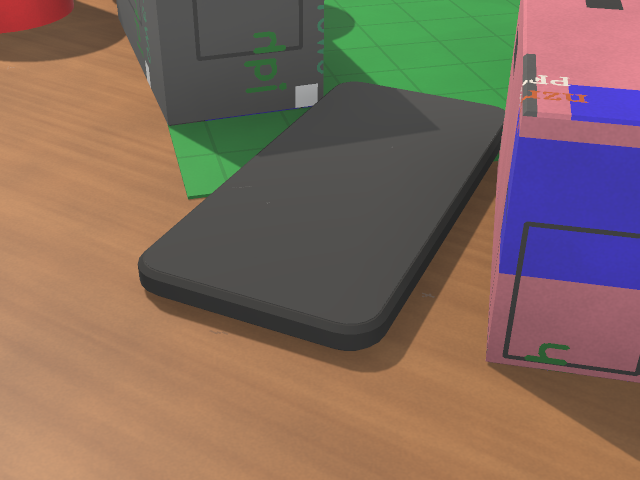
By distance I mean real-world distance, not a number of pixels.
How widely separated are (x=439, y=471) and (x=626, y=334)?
2.17 inches

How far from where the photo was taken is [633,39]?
0.681 ft

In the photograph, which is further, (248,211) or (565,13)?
(248,211)

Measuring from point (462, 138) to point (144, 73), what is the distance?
0.145 m

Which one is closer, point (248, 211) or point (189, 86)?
point (248, 211)

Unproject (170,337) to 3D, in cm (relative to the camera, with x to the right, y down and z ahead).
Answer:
(-3.8, 2.5, 21.4)

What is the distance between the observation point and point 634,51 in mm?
200

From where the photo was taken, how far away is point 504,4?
0.448m

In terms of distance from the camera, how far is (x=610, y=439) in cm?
18.6

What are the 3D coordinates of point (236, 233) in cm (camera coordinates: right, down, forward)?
(-2.4, -0.2, 23.9)

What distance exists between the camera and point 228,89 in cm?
31.7

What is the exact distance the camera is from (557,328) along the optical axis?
7.74 inches

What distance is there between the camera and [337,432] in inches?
7.35

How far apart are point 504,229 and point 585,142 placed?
2.8 cm

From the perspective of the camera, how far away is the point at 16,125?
1.048 feet

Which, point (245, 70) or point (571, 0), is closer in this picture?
point (571, 0)

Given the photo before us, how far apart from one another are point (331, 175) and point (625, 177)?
11.2 cm

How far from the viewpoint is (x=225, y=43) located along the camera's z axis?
0.307m

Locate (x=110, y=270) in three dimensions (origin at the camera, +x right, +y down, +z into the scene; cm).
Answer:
(-6.0, 0.9, 23.9)

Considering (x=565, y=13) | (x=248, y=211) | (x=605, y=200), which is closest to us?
(x=605, y=200)

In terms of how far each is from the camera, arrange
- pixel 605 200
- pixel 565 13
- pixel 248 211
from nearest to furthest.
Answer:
1. pixel 605 200
2. pixel 565 13
3. pixel 248 211

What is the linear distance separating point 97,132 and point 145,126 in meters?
0.018

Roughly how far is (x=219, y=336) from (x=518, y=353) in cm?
7.5
